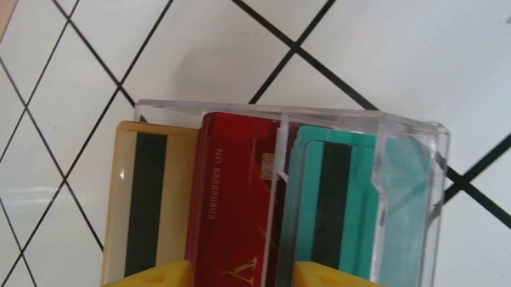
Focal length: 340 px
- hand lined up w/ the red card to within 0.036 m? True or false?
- True
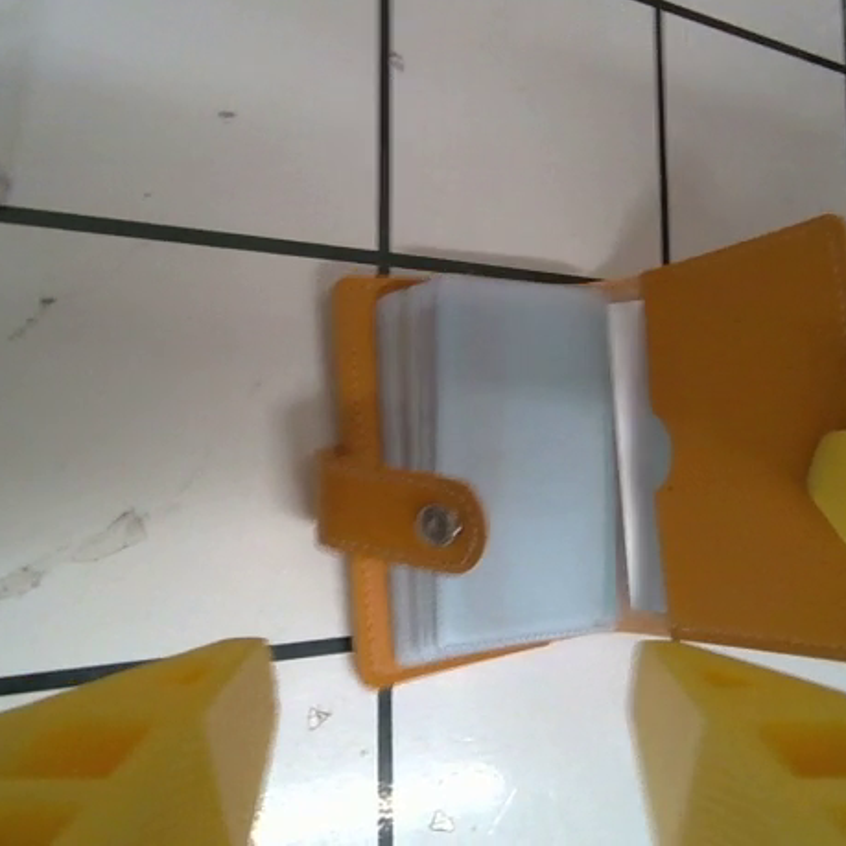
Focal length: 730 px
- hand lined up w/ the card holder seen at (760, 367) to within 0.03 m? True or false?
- False
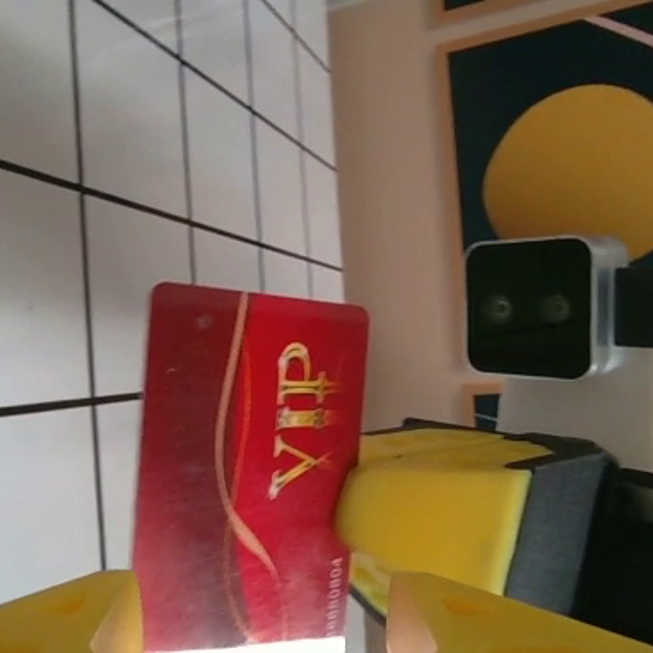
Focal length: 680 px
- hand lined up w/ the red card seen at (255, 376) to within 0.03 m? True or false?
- True
